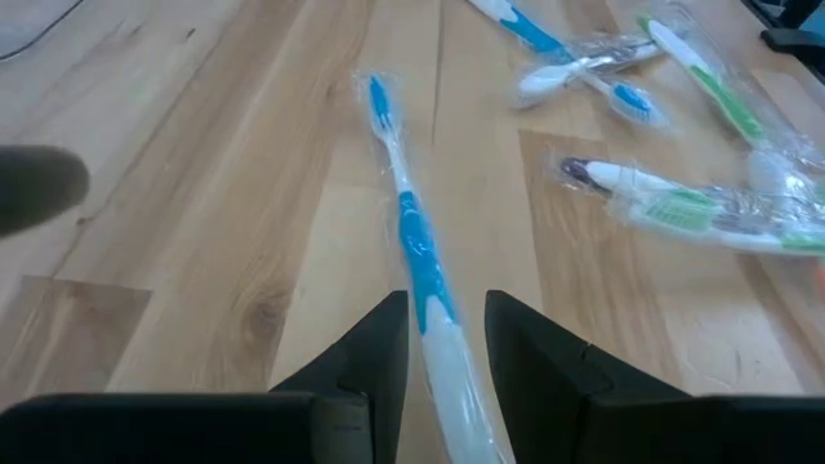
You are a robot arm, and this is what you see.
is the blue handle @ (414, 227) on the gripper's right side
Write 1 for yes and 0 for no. 0
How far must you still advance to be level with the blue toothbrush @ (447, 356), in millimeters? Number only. 10
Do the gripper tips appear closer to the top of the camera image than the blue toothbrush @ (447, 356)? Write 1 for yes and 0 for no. 1
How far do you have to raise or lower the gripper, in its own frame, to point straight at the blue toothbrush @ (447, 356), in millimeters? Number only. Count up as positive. -22
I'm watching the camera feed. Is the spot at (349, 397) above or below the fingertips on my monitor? below
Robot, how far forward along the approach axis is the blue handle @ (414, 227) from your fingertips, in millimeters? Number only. 53
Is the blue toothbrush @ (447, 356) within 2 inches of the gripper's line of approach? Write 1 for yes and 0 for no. 1
